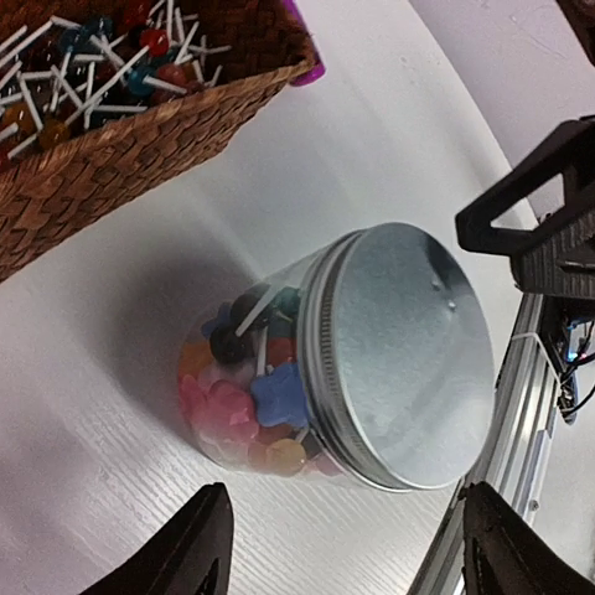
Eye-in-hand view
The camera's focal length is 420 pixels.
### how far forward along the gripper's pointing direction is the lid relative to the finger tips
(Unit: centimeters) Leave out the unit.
2.9

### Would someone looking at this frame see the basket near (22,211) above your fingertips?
yes

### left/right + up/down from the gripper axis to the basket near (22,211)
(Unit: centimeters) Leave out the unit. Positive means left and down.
(8.4, -6.9)

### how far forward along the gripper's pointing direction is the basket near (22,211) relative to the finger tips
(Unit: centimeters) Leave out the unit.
2.5

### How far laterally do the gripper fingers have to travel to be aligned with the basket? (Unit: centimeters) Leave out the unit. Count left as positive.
8.4

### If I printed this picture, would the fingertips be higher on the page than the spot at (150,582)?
yes

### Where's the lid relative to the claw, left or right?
right

